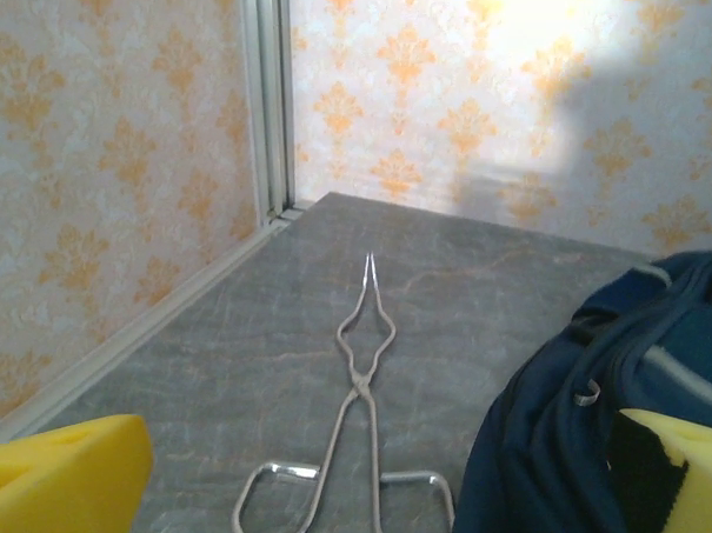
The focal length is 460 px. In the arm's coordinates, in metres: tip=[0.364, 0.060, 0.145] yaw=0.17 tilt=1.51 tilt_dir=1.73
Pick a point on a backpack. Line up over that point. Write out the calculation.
Backpack: at (660, 341)
Going straight down, the gripper lands: below the picture
Error right in the picture ≈ 0.124 m
Error up in the picture ≈ 0.090 m
Picture right, in the arm's axes = (cos(yaw), sin(yaw)) = (cos(0.17), sin(0.17)) = (0.986, 0.169)
Picture up, in the arm's axes = (-sin(yaw), cos(yaw)) = (-0.169, 0.986)
Move = error right × picture right + error up × picture up = 0.124 × (0.986, 0.169) + 0.090 × (-0.169, 0.986) = (0.107, 0.110) m
Target = tip + move = (0.364, 0.060) + (0.107, 0.110) = (0.471, 0.170) m
Distance to move = √(0.107² + 0.110²) = 0.153 m
Already lined up (within 0.02 m)? 0.153 ≥ 0.02, so no
